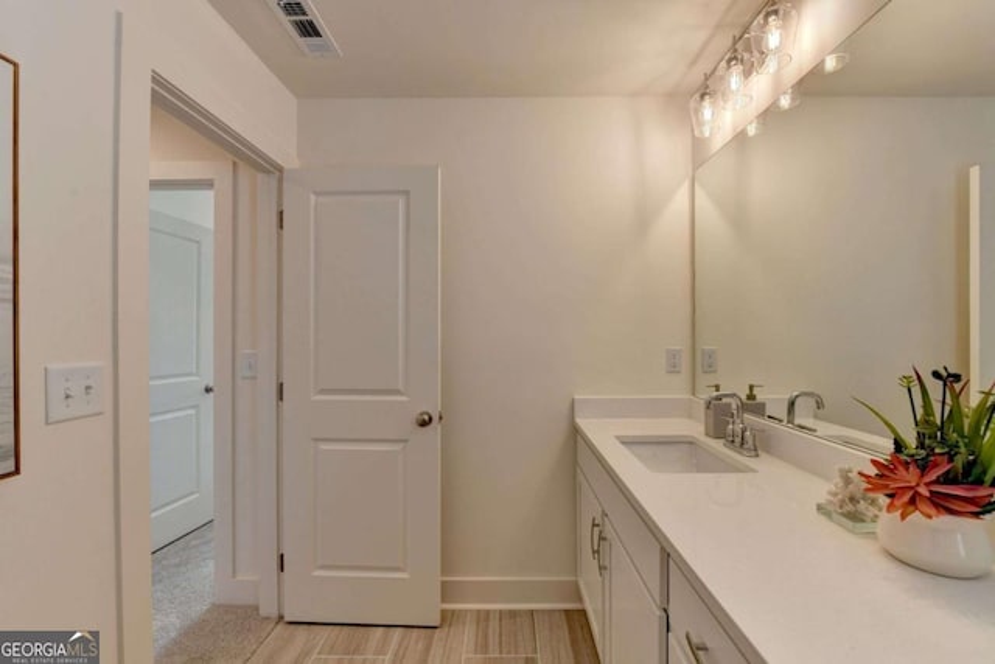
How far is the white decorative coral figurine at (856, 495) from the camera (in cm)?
99.7
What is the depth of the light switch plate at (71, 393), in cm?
102.5
